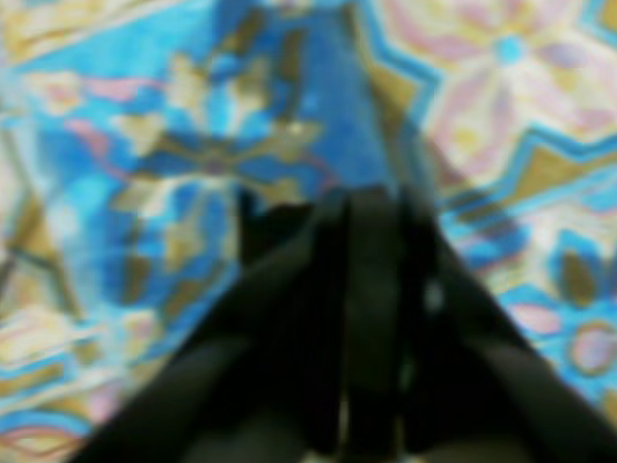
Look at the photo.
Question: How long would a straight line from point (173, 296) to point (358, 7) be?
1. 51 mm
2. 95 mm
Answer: 2

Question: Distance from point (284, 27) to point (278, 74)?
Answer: 13 mm

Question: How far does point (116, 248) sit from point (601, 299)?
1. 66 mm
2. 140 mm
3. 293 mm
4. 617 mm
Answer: 2

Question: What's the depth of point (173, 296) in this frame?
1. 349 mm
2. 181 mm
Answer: 2

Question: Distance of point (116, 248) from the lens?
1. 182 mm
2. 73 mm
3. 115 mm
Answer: 1

